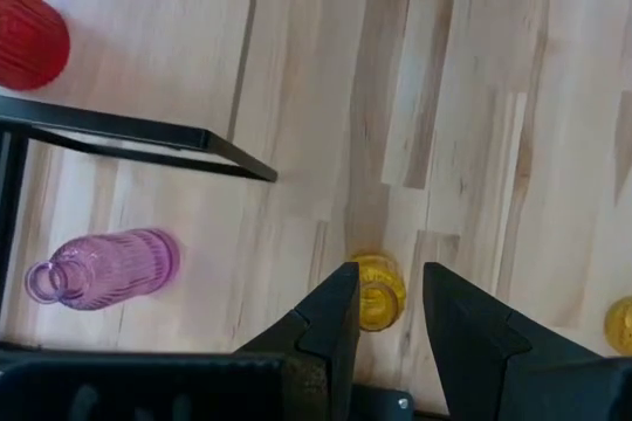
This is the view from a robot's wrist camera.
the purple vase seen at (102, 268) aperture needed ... 5.9 centimetres
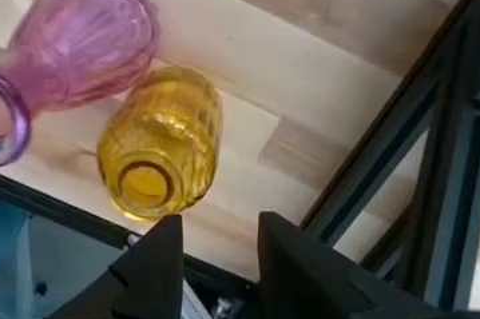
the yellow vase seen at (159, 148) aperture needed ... 6.0 centimetres
